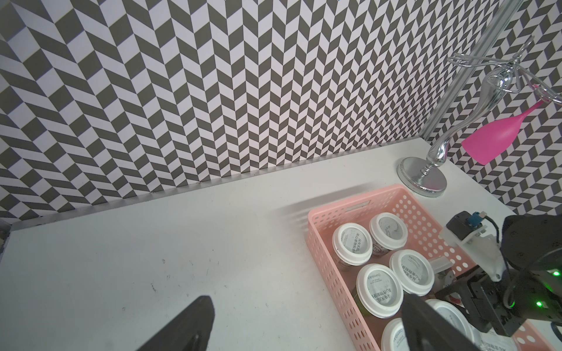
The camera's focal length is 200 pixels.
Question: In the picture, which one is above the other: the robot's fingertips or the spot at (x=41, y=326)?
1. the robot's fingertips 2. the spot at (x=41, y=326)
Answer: 1

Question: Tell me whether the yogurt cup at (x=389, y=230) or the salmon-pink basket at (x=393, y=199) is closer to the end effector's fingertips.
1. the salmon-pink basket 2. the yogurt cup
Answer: 2

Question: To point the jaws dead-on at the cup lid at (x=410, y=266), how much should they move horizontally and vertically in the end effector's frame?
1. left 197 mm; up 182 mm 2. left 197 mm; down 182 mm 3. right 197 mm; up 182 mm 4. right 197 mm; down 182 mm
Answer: 4

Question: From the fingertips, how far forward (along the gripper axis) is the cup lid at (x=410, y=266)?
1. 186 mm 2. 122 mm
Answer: 1

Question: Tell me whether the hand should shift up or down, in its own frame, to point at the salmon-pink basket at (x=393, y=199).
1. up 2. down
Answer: 2

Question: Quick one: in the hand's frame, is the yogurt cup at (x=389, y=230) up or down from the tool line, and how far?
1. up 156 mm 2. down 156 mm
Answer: 2

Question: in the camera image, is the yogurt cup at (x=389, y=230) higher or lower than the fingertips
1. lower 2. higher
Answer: 2

